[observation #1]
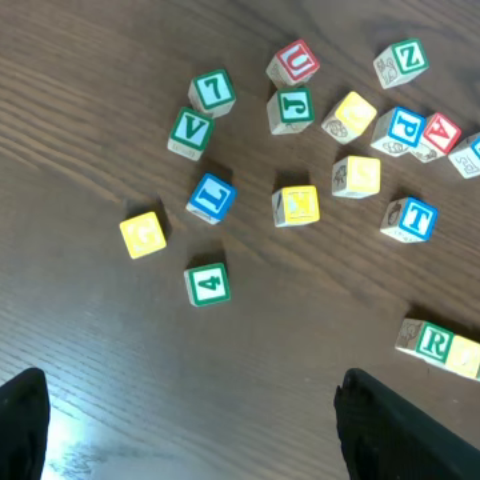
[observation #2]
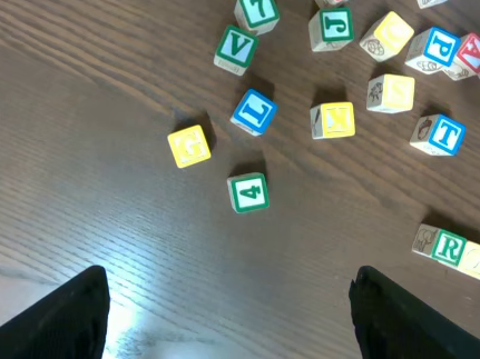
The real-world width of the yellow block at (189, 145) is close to 30 millimeters.
